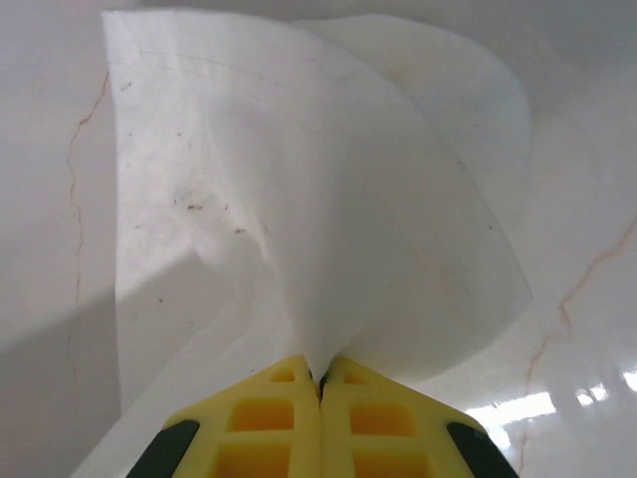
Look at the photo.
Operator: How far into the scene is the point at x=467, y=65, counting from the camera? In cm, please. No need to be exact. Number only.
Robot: 15
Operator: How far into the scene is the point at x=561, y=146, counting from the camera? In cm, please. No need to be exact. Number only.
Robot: 14
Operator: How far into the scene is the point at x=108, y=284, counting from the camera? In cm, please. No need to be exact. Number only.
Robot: 23
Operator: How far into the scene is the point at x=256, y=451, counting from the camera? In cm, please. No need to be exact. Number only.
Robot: 6
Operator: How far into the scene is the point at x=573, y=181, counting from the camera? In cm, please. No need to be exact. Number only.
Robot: 14
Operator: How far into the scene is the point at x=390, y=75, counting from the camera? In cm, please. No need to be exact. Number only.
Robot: 16
